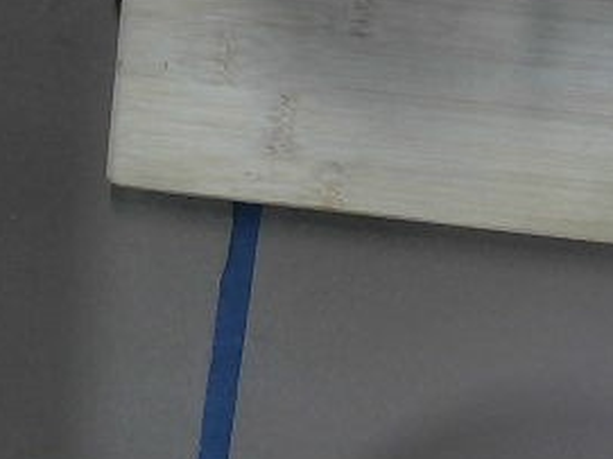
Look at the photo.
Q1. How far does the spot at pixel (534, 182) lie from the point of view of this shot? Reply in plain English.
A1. 32.0cm.

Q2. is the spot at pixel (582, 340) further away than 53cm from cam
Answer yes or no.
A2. No.

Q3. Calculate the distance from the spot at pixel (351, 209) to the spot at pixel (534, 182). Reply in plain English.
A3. roughly 5.6cm

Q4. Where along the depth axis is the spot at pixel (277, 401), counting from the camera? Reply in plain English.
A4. 34.2cm, roughly.

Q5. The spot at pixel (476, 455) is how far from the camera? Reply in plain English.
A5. Looks like 34.7cm.

